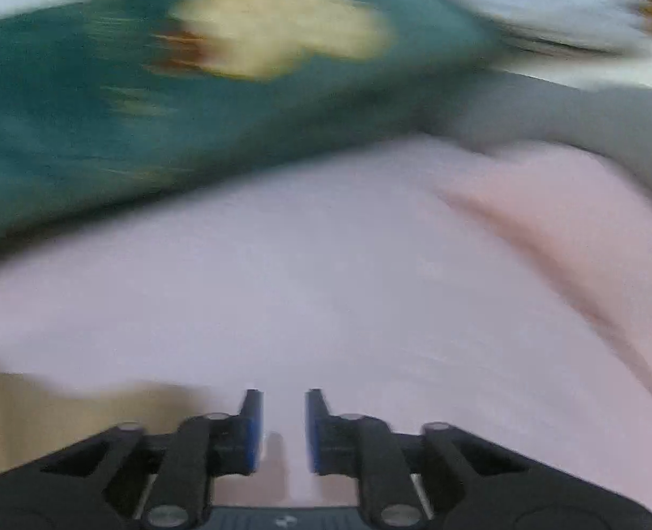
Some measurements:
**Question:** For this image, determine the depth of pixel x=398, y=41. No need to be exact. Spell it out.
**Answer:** Forty-seven centimetres

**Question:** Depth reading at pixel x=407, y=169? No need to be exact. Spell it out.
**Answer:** Fifty-three centimetres

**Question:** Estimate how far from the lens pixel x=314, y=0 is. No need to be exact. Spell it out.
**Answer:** Forty-two centimetres

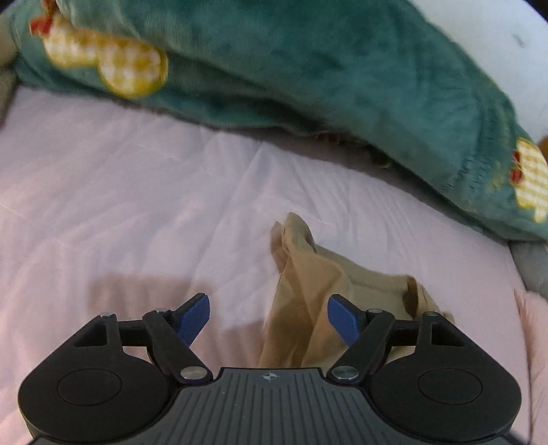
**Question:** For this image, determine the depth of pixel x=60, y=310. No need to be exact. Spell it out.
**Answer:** Twelve centimetres

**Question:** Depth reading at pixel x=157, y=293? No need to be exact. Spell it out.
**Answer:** Sixteen centimetres

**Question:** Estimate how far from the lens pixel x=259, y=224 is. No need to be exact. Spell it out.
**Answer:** Twenty-four centimetres

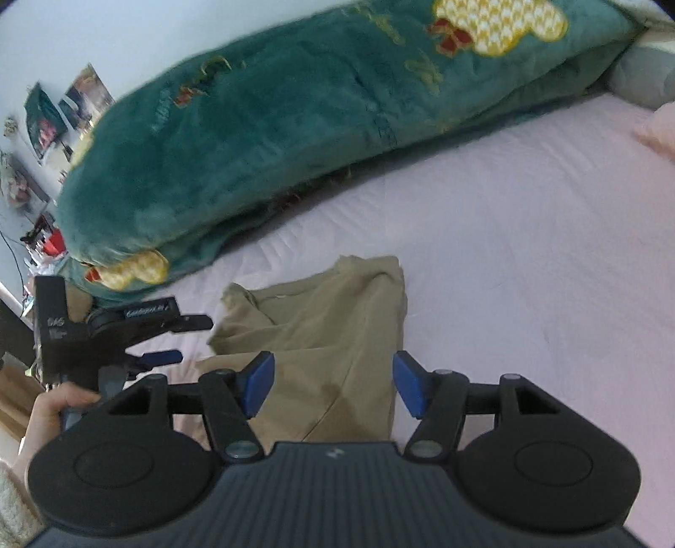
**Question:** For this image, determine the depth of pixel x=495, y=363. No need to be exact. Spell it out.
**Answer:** Twenty centimetres

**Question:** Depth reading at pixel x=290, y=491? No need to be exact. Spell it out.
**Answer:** Four centimetres

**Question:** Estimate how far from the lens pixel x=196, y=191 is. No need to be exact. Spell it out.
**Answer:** Forty-five centimetres

